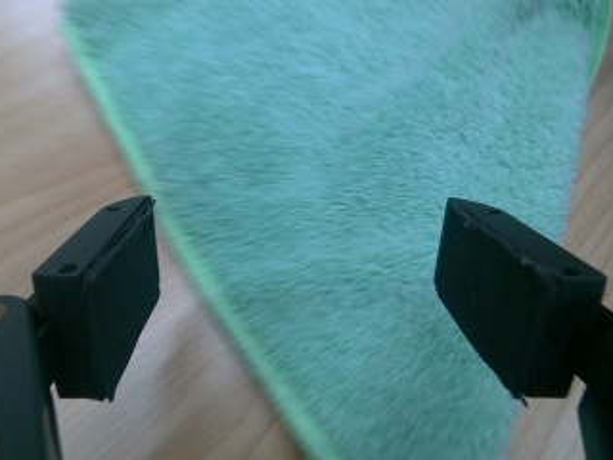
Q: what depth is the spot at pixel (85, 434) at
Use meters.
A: Around 0.112m.
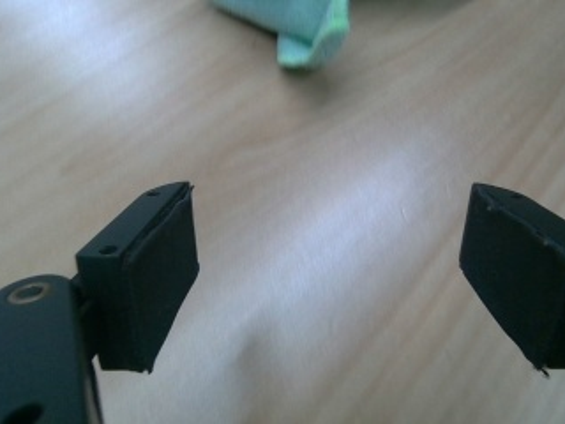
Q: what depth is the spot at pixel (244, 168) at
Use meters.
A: Around 0.189m.
